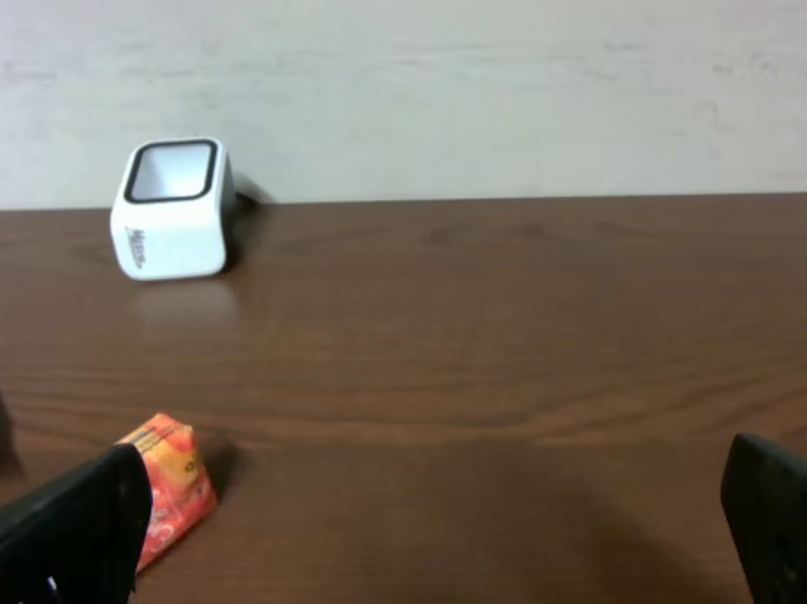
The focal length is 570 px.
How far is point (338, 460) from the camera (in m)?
0.302
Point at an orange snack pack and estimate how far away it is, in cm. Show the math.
Pixel: (162, 439)
Edge pixels: (160, 415), (177, 538)
Size in pixels = √((177 − 160)² + (538 − 415)²) = 124 px
Real size ≈ 5.7 cm
Distance from the camera = focal length × real size ÷ size in pixels = 570 × 5.7 ÷ 124 = 26.2 cm
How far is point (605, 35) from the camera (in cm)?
50.8
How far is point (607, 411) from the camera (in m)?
0.325
